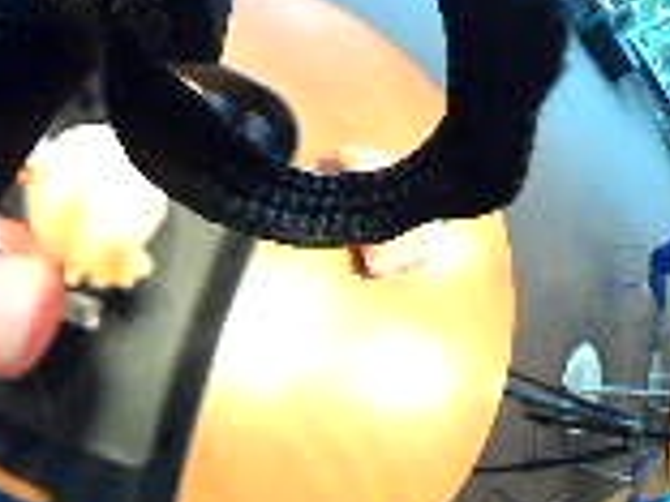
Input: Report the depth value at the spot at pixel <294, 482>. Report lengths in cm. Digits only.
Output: 30.2
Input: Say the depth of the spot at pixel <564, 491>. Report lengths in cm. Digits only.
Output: 150.1
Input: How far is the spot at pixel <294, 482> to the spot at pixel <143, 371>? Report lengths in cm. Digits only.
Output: 20.6
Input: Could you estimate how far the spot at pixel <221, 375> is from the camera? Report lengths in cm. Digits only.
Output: 30.2
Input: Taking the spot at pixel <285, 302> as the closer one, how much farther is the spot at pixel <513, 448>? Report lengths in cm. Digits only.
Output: 107.1
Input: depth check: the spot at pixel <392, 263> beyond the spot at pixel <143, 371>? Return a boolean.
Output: true
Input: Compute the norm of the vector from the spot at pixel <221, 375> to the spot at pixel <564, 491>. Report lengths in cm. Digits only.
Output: 251.4
